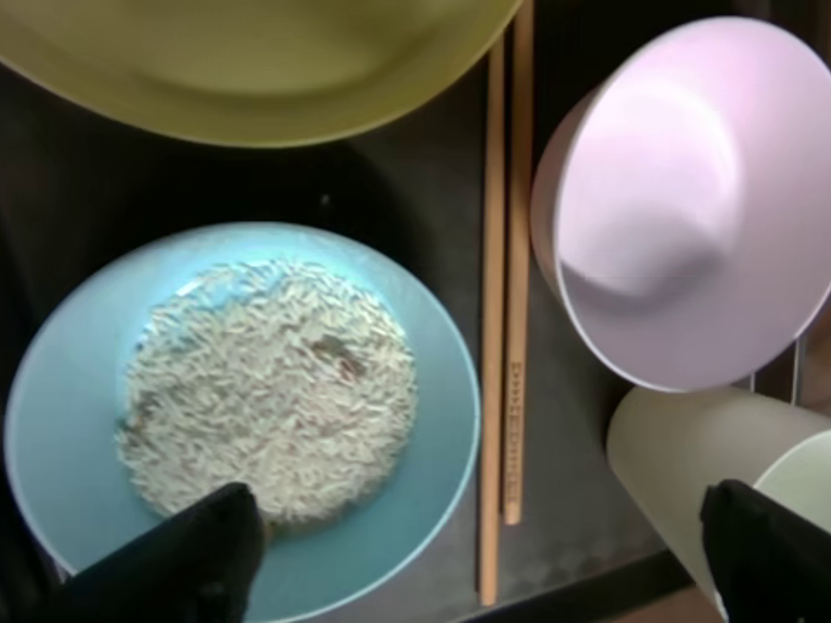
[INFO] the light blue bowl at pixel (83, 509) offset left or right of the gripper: left: 0.114 metres
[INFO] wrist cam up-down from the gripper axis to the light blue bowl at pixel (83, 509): down: 0.051 metres
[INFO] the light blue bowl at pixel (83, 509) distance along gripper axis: 0.049 metres
